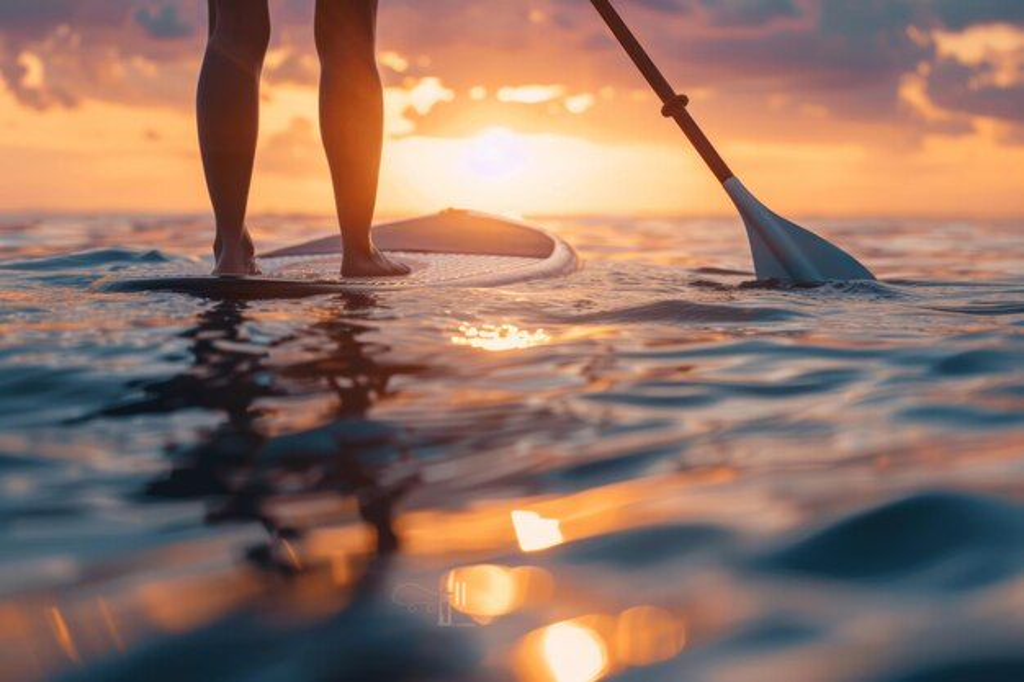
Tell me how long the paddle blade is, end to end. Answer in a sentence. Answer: The true length of the paddle blade, not its pixel size, is 42 cm.
